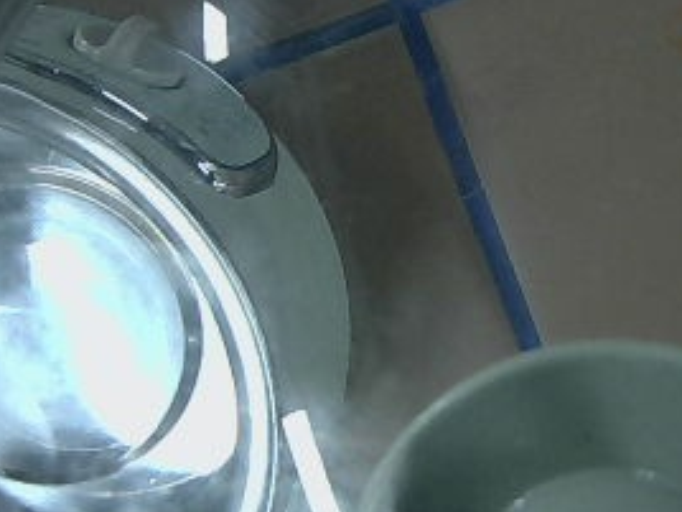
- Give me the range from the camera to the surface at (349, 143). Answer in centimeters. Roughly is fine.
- About 50 cm from the camera.
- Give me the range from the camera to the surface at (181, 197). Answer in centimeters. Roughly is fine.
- About 39 cm from the camera.
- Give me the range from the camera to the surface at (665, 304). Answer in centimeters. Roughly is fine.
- About 49 cm from the camera.
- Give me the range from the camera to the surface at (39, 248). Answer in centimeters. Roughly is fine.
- About 47 cm from the camera.
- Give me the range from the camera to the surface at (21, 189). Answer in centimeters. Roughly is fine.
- About 45 cm from the camera.
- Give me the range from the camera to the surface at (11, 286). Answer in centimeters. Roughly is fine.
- About 48 cm from the camera.
